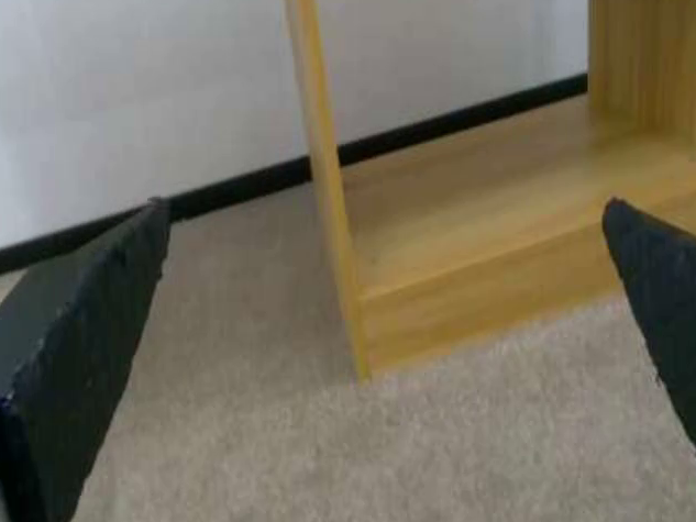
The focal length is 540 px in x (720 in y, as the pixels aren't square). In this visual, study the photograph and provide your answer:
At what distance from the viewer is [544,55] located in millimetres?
1218

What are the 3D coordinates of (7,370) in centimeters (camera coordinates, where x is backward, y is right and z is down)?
(-7.4, -4.7, 1.1)

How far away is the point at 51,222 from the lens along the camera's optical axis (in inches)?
45.58

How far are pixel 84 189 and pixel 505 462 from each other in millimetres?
981

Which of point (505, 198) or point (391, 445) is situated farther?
point (505, 198)

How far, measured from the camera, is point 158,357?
2.687 ft

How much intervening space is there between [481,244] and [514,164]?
8.33 inches

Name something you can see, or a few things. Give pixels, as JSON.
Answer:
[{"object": "small wooden shelf", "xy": [521, 102]}]

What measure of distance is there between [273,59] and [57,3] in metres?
0.430

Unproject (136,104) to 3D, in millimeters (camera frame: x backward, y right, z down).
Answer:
(-1114, -444, -248)

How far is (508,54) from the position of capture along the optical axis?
1.202m

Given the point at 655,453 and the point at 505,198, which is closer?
the point at 655,453

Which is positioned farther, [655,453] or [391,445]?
[391,445]

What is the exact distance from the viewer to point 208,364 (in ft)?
2.567

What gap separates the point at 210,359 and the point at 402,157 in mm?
420

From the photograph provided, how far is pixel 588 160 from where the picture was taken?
79.4 cm

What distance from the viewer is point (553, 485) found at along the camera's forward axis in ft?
1.696

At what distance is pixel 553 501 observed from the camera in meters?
0.505
